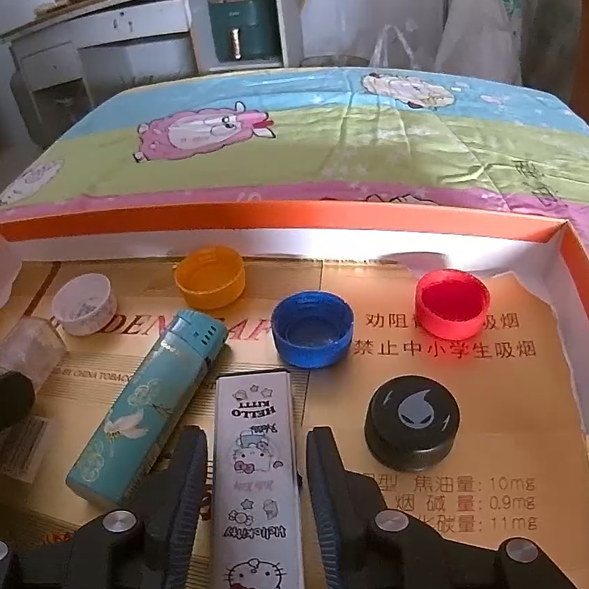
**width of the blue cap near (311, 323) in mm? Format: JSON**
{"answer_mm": 29}

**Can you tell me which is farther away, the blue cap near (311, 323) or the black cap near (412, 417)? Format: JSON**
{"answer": "blue cap"}

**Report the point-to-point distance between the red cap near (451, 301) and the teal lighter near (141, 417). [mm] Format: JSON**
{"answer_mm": 124}

